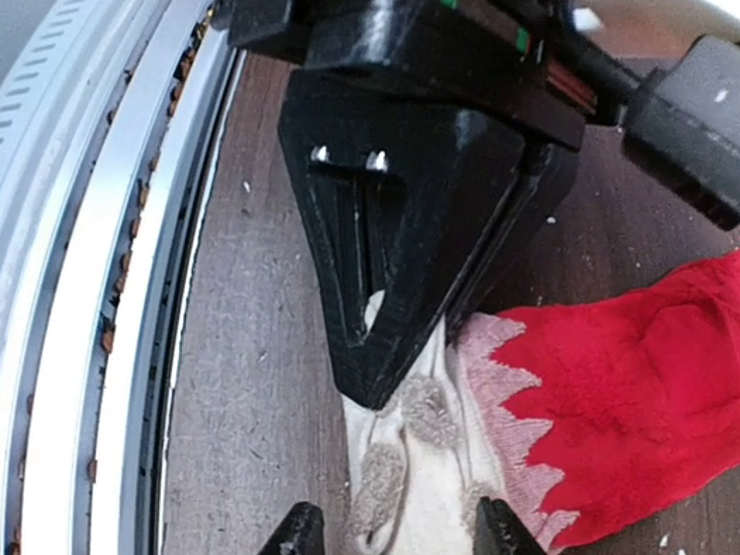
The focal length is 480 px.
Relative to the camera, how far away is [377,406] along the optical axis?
0.118 m

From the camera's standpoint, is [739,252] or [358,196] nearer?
[358,196]

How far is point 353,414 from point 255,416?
1.25 inches

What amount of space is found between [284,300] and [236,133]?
0.074 meters

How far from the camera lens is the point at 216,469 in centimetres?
12.9

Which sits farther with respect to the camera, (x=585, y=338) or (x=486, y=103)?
(x=585, y=338)

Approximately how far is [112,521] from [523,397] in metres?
0.128

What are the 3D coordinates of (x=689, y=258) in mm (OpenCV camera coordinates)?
(125, -7, 159)

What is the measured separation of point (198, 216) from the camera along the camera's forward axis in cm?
16.5

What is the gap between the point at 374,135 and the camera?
98 millimetres

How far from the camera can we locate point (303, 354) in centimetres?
14.4

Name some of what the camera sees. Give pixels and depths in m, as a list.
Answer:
- metal rail [100,354]: 0.141 m

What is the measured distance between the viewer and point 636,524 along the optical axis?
0.121 meters

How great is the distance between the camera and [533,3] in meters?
0.080

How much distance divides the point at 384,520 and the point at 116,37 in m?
0.246

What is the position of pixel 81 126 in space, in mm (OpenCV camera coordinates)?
(-128, -66, 178)

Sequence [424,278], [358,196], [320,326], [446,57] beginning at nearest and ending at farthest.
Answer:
[446,57], [424,278], [358,196], [320,326]

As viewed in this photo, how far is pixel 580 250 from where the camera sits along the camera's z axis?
0.160 meters
